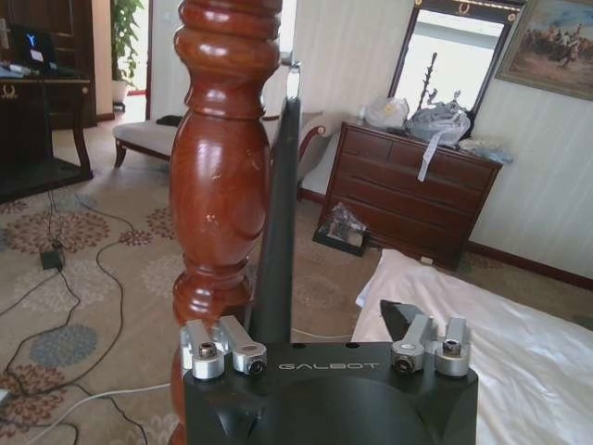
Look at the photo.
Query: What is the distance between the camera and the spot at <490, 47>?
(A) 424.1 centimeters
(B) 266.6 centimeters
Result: B
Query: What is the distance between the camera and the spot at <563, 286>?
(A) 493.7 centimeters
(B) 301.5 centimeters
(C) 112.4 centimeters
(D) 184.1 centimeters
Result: B
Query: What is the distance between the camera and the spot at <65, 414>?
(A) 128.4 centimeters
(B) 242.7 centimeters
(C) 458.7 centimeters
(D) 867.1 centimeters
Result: A
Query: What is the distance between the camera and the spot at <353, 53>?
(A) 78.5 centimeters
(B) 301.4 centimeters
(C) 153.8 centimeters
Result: B
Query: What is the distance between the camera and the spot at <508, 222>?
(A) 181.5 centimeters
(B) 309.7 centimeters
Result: B
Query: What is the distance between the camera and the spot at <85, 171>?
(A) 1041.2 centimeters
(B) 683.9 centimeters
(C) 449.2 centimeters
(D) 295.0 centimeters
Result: D
